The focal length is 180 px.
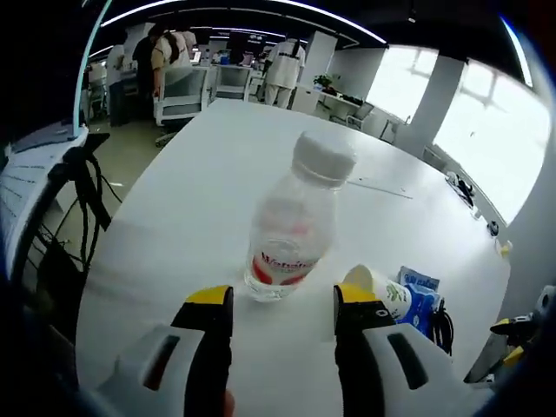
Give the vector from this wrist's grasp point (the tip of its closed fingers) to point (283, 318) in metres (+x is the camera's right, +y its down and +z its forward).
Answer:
(0.003, 0.073, 0.053)

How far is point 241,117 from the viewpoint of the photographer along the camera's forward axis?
0.591m

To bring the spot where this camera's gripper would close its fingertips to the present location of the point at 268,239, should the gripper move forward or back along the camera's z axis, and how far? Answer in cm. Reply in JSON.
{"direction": "back", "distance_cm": 1.8}

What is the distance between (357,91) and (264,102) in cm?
319.4

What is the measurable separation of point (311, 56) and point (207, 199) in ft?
19.372

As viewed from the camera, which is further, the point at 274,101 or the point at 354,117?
the point at 354,117

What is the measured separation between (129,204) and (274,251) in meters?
0.269

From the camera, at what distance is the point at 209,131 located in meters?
0.454

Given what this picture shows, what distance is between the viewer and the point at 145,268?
0.548ft

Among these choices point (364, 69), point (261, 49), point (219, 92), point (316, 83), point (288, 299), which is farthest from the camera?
point (364, 69)

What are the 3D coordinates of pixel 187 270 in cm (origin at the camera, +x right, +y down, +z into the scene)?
(-11.4, 7.5, 18.6)

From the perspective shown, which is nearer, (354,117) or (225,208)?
(225,208)

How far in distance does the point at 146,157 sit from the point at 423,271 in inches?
82.61

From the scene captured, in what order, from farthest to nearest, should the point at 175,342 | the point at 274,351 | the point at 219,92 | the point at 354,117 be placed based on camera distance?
1. the point at 354,117
2. the point at 219,92
3. the point at 274,351
4. the point at 175,342

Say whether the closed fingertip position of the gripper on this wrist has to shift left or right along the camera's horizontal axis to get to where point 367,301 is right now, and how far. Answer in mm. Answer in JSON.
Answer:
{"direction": "right", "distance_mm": 44}

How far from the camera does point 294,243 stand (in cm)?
10.5

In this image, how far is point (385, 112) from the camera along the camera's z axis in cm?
300.6

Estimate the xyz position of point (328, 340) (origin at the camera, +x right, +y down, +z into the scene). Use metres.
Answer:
(0.052, 0.153, 0.165)

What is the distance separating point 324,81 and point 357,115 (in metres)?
0.959

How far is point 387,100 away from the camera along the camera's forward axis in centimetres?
303.2

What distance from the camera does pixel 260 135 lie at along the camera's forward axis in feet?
1.668

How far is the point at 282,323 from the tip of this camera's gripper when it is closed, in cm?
9.1

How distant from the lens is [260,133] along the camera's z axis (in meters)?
0.515

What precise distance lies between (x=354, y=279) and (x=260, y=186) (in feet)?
0.734

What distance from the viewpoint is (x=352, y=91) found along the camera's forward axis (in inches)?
162.10

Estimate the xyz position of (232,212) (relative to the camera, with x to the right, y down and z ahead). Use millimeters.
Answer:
(-78, 8, 271)
